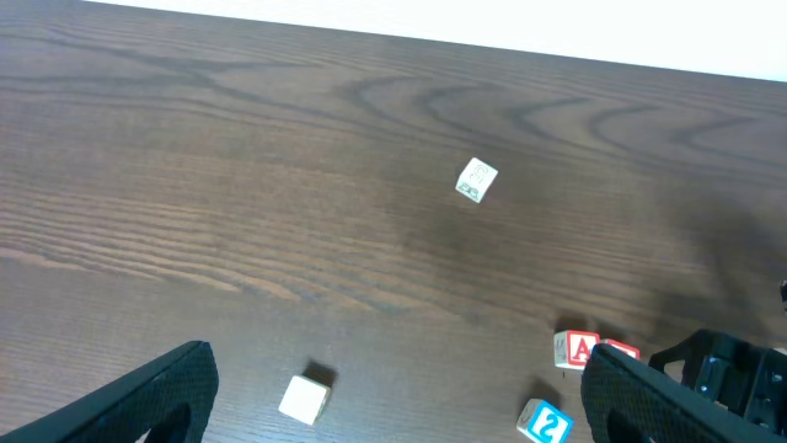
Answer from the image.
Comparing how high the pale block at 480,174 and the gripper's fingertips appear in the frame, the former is higher.
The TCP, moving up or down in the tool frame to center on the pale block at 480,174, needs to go 65 millimeters down.
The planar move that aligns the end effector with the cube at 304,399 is 77 millimeters to the left and 206 millimeters down.
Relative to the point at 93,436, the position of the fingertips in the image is higher.
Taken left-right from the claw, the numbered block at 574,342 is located 157 millimeters to the right.
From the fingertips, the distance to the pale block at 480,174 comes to 338 millimeters.
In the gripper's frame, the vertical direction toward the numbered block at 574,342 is down.
